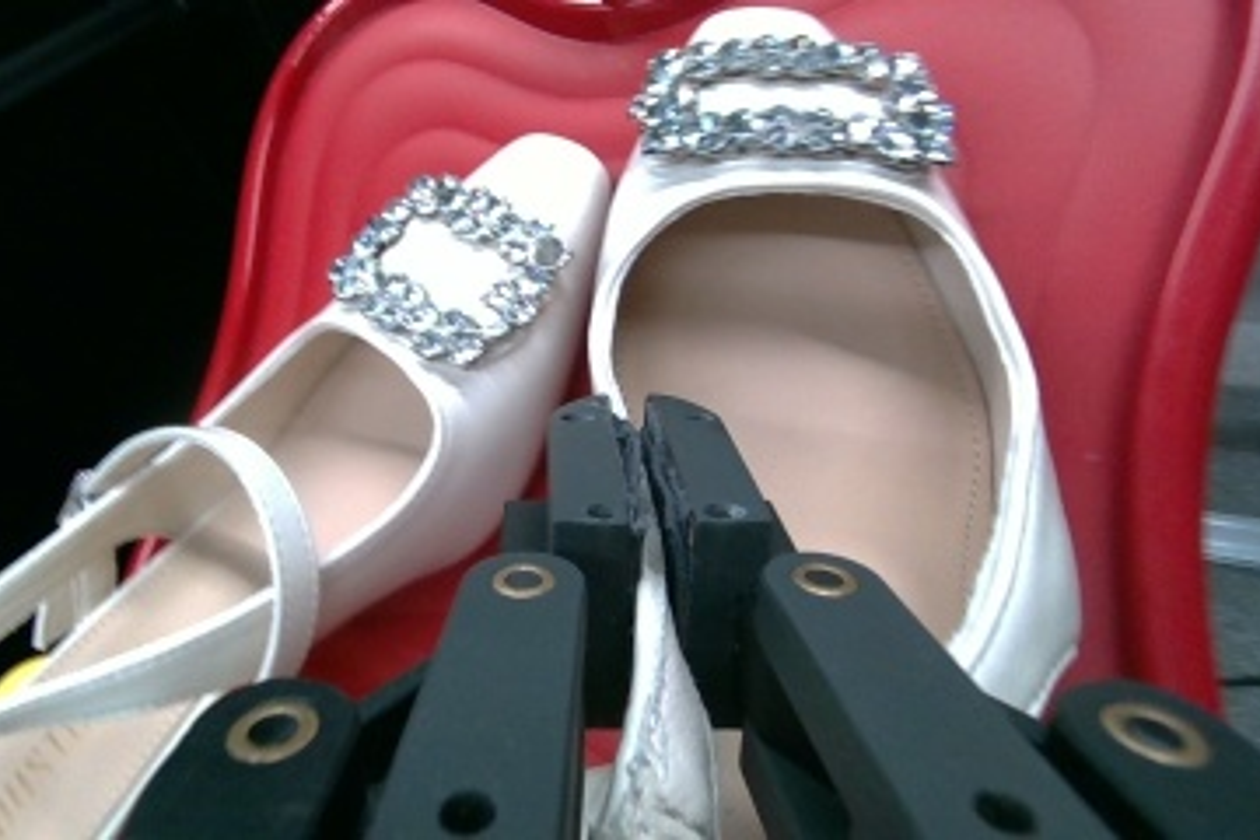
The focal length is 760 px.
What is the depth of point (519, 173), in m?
0.18
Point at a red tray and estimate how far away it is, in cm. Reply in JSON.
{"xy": [1132, 99], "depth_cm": 15.3}
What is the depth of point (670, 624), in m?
0.08
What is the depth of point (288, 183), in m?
0.27
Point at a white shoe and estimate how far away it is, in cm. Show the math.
Pixel: (400, 428)
Edge pixels: (321, 508), (596, 164)
Span in the image = sqrt((596 - 321)**2 + (508 - 164)**2) = 440 px
Physical span ~ 11.2 cm
Depth = focal length * physical span / span in the image = 760 * 11.2 / 440 = 19.3 cm
